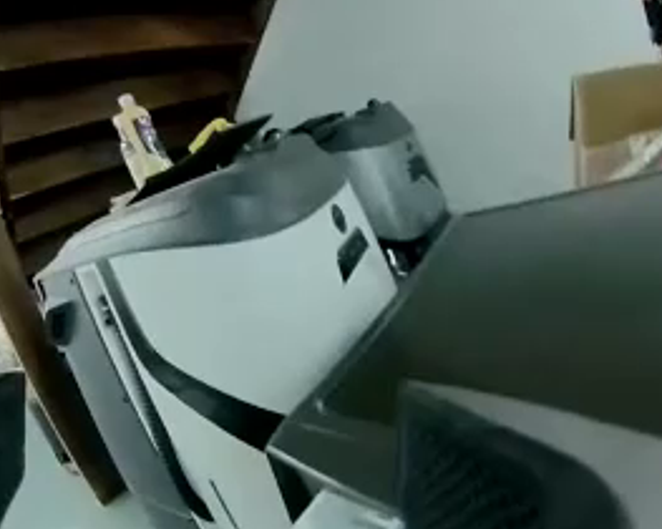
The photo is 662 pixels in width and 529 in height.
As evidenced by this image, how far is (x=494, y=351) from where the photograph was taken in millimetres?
334

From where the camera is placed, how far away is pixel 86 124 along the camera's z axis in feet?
3.775

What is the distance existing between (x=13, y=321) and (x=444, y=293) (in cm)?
149.3

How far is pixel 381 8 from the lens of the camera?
1314mm

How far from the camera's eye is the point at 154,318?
0.548 metres

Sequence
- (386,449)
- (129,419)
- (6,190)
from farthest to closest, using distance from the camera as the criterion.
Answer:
1. (6,190)
2. (129,419)
3. (386,449)

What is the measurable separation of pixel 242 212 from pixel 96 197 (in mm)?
1422

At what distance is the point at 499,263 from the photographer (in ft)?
1.545

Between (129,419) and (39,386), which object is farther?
(39,386)

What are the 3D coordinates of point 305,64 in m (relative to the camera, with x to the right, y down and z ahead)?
(-0.075, -0.870, 1.537)

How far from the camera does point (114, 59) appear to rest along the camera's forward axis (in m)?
1.072

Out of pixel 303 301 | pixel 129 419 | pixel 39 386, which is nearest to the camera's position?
pixel 303 301

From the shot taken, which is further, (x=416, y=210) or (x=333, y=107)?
(x=333, y=107)

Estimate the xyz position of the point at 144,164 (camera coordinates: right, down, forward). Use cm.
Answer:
(-38.3, -20.5, 70.6)

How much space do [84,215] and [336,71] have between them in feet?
4.347

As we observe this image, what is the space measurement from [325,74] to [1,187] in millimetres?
1407

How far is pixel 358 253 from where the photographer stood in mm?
705

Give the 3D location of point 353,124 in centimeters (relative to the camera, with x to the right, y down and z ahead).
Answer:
(8.2, -42.2, 114.0)

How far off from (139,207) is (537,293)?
0.562m

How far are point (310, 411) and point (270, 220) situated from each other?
291 mm

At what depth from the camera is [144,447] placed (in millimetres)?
675

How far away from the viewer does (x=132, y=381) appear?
61.8 cm

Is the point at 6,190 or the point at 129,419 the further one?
the point at 6,190
